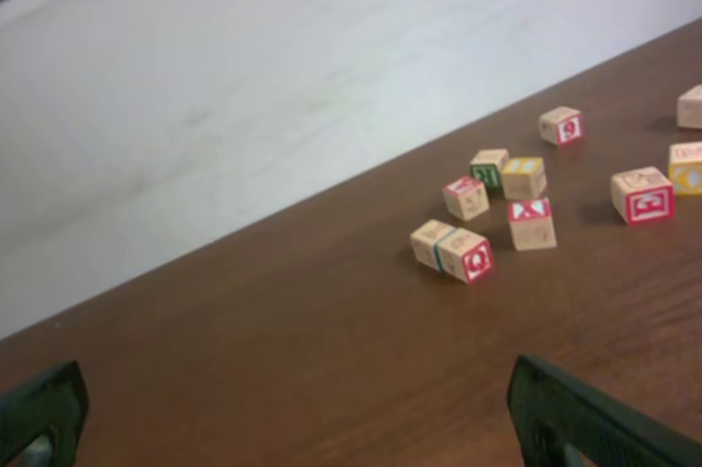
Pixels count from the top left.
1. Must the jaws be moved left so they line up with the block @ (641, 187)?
No
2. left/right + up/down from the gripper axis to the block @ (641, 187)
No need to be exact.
The alignment correction needed for the block @ (641, 187) in the end effector's frame is 26 cm to the right and 4 cm down.
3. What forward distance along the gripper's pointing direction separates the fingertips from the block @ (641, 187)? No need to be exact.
Ignoring sideways offset, the block @ (641, 187) is ahead of the fingertips along the approach axis by 24 cm.
